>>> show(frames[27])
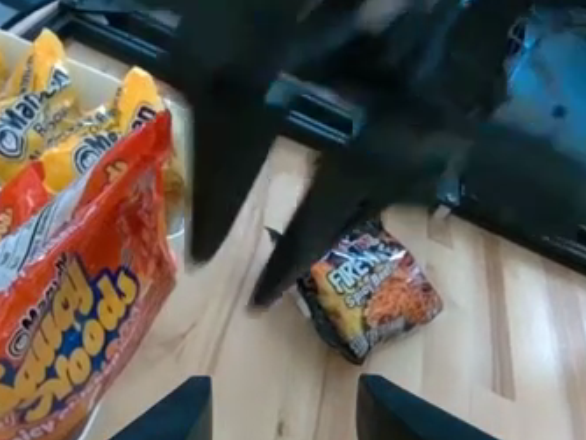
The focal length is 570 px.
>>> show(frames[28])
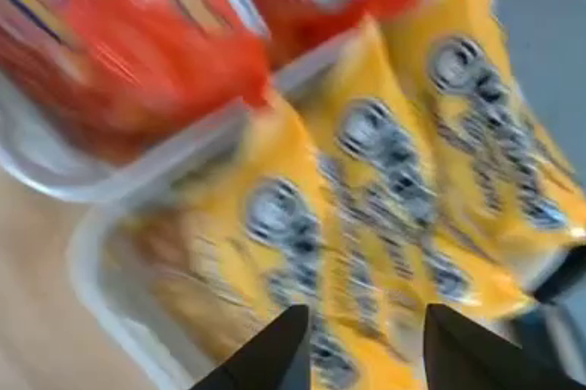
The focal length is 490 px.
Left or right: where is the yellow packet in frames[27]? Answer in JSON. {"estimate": "left"}
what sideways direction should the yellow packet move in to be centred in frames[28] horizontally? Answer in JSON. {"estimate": "left"}
